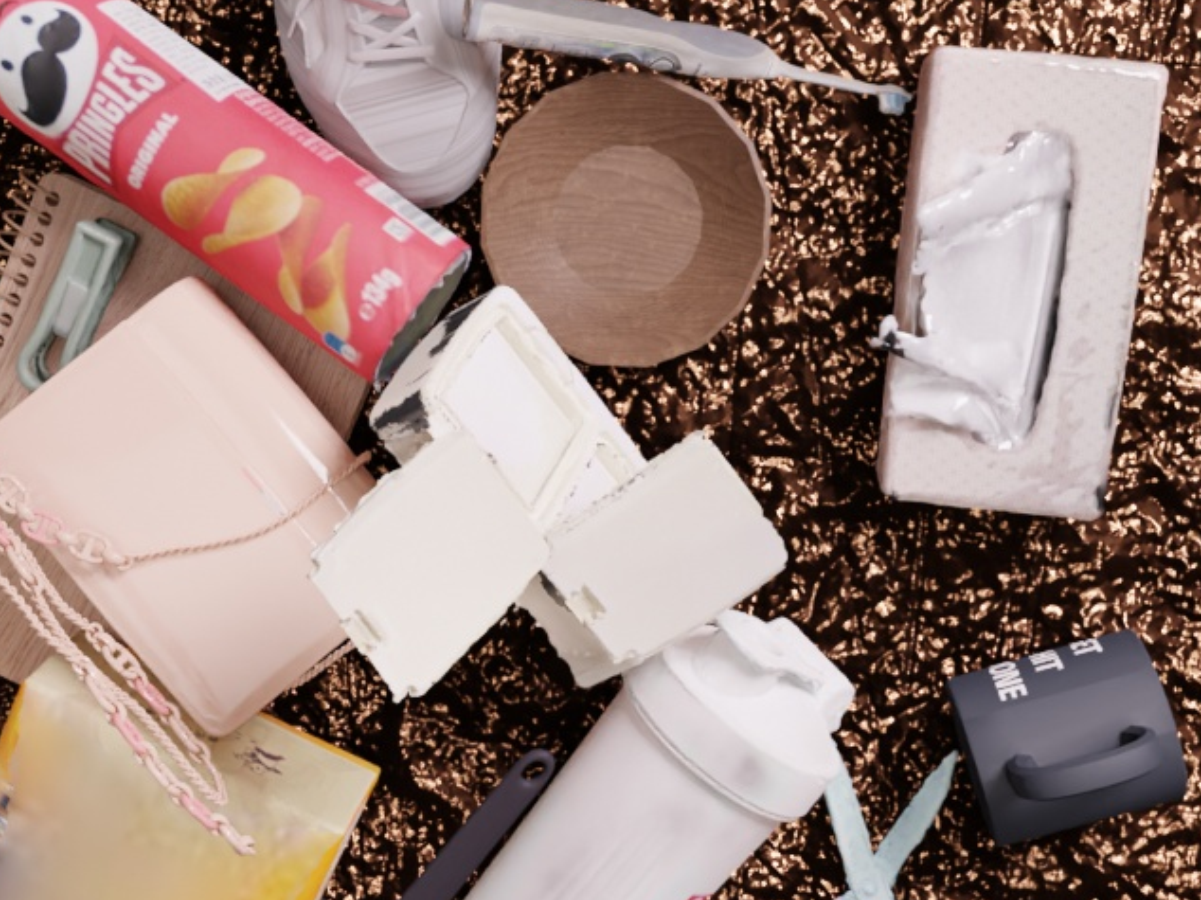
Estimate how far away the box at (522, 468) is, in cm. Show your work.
Edges: (388, 692), (709, 440)
Real size ≈ 14.7 cm
Size in pixels = √((709 − 388)² + (692 − 440)²) = 408 px
Focal length ≈ 1740 px
Distance from the camera = focal length × real size ÷ size in pixels = 1740 × 14.7 ÷ 408 = 62.7 cm
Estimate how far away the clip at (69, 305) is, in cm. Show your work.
Edges: (104, 219), (30, 391)
Real size ≈ 7.6 cm
Size in pixels = √((104 − 30)² + (391 − 219)²) = 187 px
Distance from the camera = focal length × real size ÷ size in pixels = 1740 × 7.6 ÷ 187 = 70.7 cm
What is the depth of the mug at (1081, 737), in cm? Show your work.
Edges: (967, 766), (1170, 709)
Real size ≈ 8.4 cm
Size in pixels = √((1170 − 967)² + (766 − 709)²) = 211 px
Distance from the camera = focal length × real size ÷ size in pixels = 1740 × 8.4 ÷ 211 = 69.3 cm
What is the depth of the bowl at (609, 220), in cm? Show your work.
Edges: (625, 71), (625, 367)
Real size ≈ 12.0 cm
Size in pixels = 367 − 71 = 296 px
Distance from the camera = focal length × real size ÷ size in pixels = 1740 × 12.0 ÷ 296 = 70.5 cm
